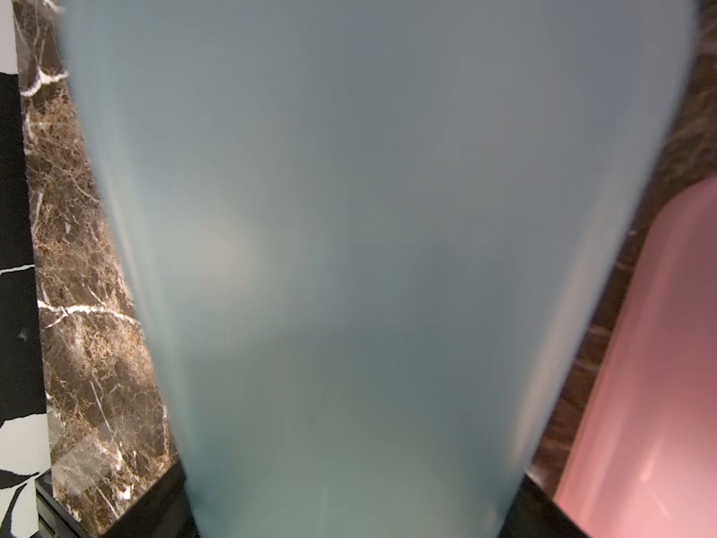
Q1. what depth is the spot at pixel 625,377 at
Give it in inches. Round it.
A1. Somewhere near 4 in.

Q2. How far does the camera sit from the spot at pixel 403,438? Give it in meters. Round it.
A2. 0.12 m, roughly.

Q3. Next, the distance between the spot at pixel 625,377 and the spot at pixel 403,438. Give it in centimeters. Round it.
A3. About 7 cm.

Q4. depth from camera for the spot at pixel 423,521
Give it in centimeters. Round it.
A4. It's roughly 6 cm from the lens.

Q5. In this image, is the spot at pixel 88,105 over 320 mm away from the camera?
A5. no

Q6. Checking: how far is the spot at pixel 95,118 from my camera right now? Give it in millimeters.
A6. Around 182 mm.

